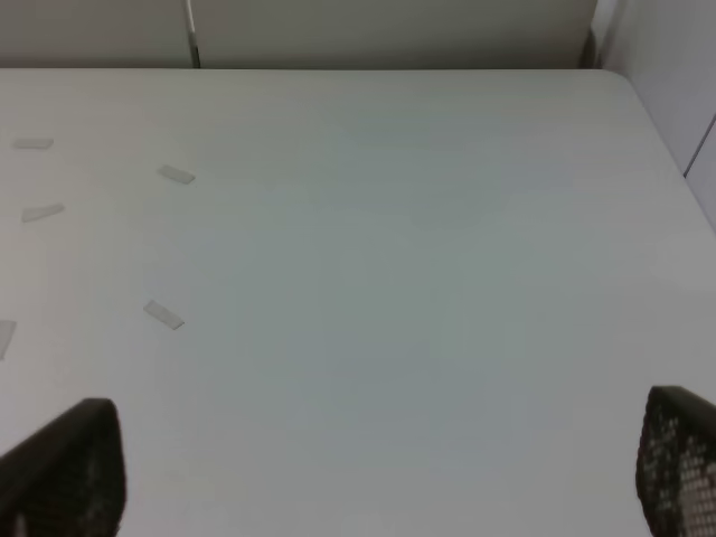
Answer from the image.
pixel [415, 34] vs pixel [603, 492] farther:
pixel [415, 34]
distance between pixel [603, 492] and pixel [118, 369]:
30.3 centimetres
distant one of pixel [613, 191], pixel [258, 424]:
pixel [613, 191]
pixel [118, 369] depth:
43.6 centimetres
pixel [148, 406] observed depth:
41.9 centimetres
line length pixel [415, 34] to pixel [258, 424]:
44.9 centimetres
